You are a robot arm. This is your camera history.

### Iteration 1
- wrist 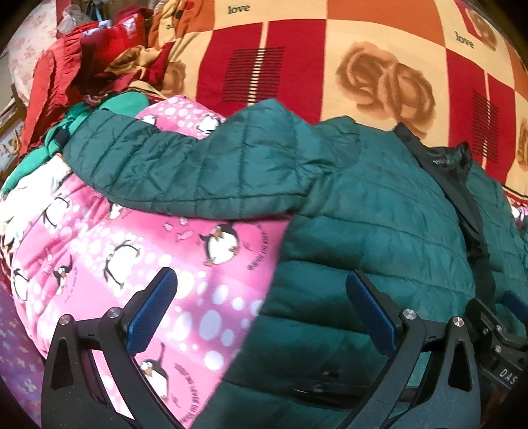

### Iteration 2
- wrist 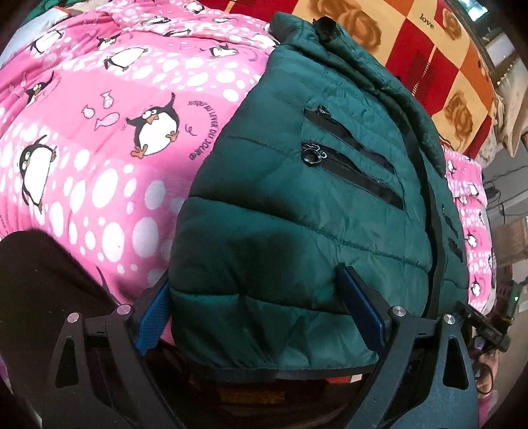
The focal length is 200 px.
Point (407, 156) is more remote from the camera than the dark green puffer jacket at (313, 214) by 99 mm.
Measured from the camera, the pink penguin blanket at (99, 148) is 104 mm away.
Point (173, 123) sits 123 mm from the camera.
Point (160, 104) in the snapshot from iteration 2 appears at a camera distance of 126 mm.
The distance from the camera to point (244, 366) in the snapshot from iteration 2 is 85 mm.
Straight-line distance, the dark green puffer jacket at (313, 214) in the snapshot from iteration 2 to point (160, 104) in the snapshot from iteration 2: 138 mm.
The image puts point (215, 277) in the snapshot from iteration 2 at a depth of 88 mm.
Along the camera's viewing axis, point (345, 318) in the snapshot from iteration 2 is 105 mm out.
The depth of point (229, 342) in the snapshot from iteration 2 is 85 mm.
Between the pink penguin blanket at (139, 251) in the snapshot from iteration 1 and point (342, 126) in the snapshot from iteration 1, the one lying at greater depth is point (342, 126) in the snapshot from iteration 1.
